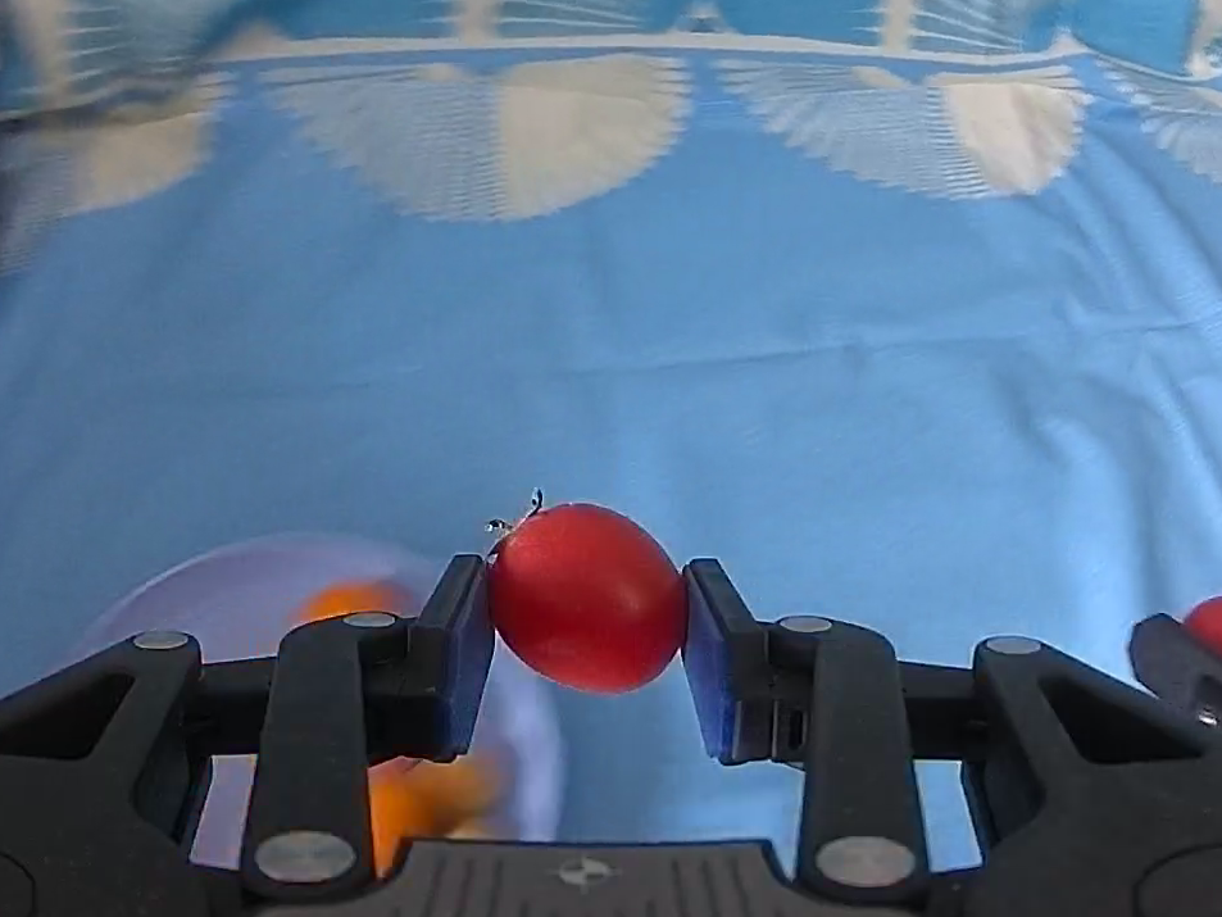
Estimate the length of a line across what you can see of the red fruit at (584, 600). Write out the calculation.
Actual size ≈ 2.7 cm
Opposite edges: (532, 667), (641, 529)
Size in pixels = sqrt((641 - 532)^2 + (667 - 529)^2) = 176 px
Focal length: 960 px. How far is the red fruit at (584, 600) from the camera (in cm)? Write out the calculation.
Distance from the camera = focal length * actual size / size in pixels = 960 * 2.7 / 176 = 14.7 cm
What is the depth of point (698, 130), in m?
0.576
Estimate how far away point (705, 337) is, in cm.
47.3
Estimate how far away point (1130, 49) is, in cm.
63.9
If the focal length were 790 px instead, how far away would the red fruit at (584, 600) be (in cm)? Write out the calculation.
Distance from the camera = focal length * actual size / size in pixels = 790 * 2.7 / 176 = 12.1 cm
